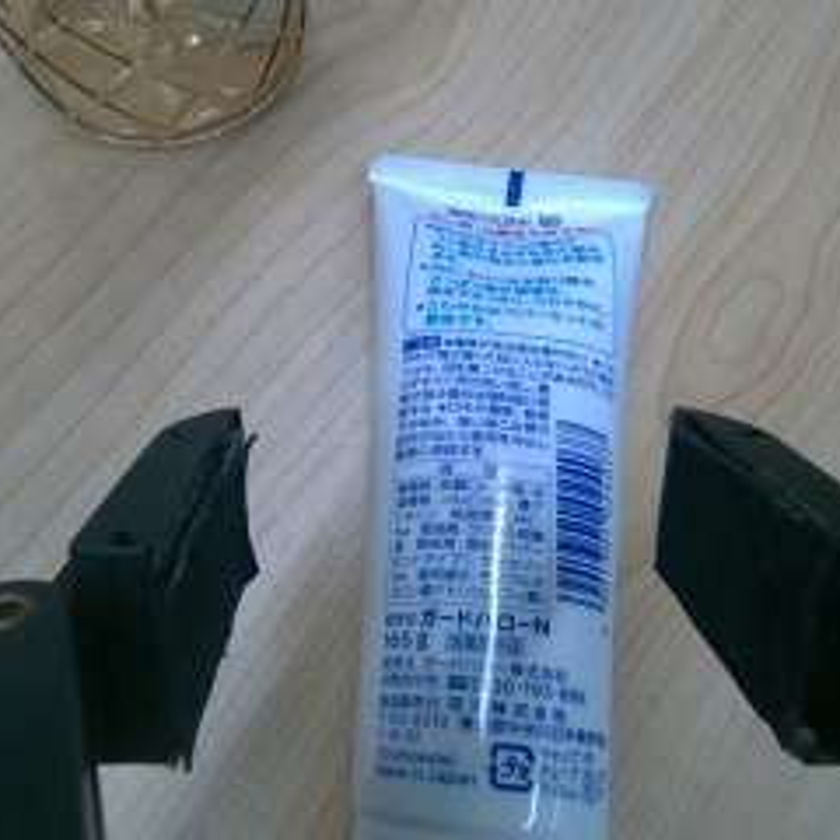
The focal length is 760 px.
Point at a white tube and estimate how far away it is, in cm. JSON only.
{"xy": [505, 246], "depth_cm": 15.9}
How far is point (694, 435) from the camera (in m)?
0.092
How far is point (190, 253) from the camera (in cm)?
17.1
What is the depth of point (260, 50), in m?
0.165
